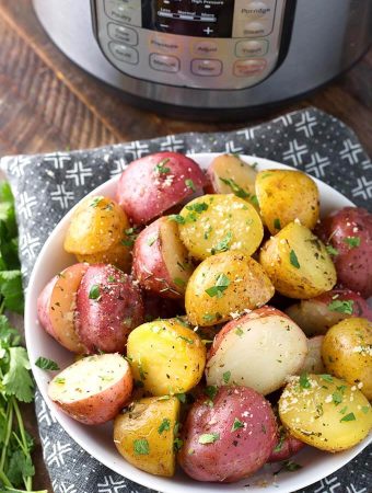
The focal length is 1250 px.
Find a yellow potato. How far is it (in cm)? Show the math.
Location: (225, 288)
Edge pixels: (185, 306), (264, 272)
Span in pixels = √((264 − 185)² + (306 − 272)²) = 86 px
Real span ≈ 4.4 cm
Distance = focal length × real span ÷ span in pixels = 1250 × 4.4 ÷ 86 = 64.0 cm
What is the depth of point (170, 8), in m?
0.74
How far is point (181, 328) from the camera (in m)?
0.64
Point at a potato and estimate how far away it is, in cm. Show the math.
Location: (257, 352)
Edge pixels: (206, 369), (304, 334)
Span in pixels = √((304 − 206)² + (369 − 334)²) = 104 px
Real span ≈ 5.3 cm
Distance = focal length × real span ÷ span in pixels = 1250 × 5.3 ÷ 104 = 63.7 cm
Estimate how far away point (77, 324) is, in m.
0.67
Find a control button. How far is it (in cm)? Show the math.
Location: (207, 67)
Edge pixels: (192, 67), (221, 68)
Span in pixels = √((221 − 192)² + (68 − 67)²) = 29 px
Real span ≈ 1.9 cm
Distance = focal length × real span ÷ span in pixels = 1250 × 1.9 ÷ 29 = 81.9 cm
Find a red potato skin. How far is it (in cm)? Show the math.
Location: (230, 442)
Edge pixels: (187, 473), (266, 400)
Span in pixels = √((266 − 187)² + (473 − 400)²) = 108 px
Real span ≈ 5.3 cm
Distance = focal length × real span ÷ span in pixels = 1250 × 5.3 ÷ 108 = 61.3 cm
